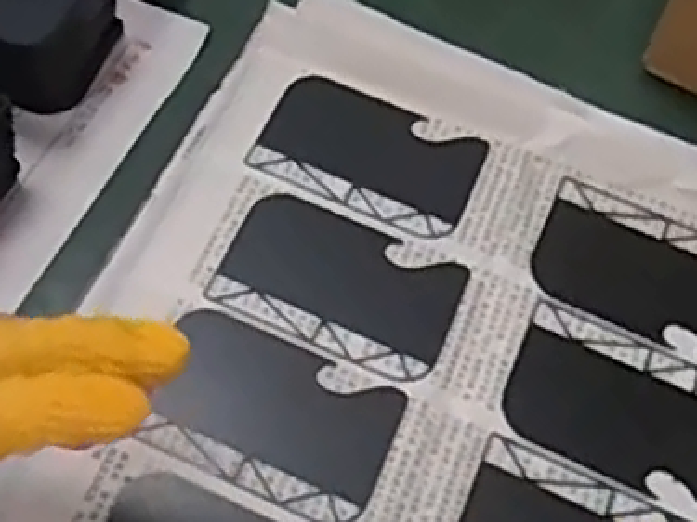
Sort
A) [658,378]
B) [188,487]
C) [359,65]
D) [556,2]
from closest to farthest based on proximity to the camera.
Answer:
[188,487] → [658,378] → [359,65] → [556,2]

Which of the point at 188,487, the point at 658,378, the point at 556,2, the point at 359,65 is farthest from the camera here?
the point at 556,2

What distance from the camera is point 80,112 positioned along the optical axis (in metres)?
0.419

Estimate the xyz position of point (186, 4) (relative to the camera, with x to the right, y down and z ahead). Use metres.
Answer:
(-0.069, -0.109, 0.445)

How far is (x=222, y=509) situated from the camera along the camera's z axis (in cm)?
35.0

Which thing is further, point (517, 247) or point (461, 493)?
point (517, 247)

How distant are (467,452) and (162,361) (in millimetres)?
139

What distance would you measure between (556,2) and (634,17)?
0.113 feet

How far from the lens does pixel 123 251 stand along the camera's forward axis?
1.266 ft

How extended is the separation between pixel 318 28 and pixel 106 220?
0.392 ft

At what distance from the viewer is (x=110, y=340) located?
0.260 meters

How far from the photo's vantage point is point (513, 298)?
39.9 centimetres

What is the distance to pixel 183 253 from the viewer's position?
1.268ft

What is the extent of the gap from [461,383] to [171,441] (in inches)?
3.99

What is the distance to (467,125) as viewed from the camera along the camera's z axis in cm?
43.0

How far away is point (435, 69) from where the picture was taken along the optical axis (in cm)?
43.5

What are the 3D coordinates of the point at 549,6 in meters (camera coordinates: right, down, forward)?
(0.089, -0.113, 0.476)

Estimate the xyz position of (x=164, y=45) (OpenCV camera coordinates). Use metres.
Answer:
(-0.077, -0.090, 0.437)

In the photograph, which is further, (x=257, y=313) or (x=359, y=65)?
(x=359, y=65)

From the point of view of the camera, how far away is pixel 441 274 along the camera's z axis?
0.400 meters

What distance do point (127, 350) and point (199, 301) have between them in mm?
119

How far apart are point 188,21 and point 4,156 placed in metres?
0.104

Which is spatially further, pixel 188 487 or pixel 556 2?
pixel 556 2
